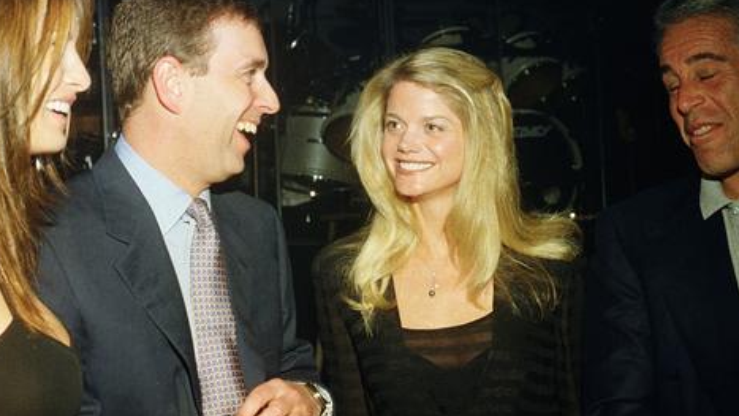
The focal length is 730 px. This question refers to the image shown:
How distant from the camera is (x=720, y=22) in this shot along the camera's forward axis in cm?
221

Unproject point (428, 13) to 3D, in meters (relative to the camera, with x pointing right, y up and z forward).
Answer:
(0.68, 2.26, 8.45)

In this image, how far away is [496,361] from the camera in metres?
2.26

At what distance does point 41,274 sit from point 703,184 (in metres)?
1.86

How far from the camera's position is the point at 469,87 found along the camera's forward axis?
2.57 meters

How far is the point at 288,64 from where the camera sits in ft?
25.5

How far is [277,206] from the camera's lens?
23.6ft

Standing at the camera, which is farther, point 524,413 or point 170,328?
point 524,413

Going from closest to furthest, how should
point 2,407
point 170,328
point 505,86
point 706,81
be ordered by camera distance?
point 2,407 → point 170,328 → point 706,81 → point 505,86

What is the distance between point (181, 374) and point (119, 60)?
1.06 metres

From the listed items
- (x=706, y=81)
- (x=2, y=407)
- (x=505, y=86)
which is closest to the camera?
(x=2, y=407)

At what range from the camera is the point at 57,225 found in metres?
1.87

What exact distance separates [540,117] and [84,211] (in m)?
5.99

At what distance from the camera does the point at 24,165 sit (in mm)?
1524

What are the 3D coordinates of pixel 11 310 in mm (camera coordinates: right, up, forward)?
(-715, -206, 1446)

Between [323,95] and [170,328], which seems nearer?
[170,328]

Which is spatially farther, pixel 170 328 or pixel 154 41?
pixel 154 41

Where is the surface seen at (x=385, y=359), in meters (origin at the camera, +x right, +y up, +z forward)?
(0.05, -0.47, 2.31)

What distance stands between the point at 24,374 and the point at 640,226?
170 centimetres

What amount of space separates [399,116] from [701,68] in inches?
38.1

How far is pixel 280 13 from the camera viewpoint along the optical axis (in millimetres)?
7739

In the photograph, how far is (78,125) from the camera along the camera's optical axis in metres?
7.58

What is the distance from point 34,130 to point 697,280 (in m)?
1.76
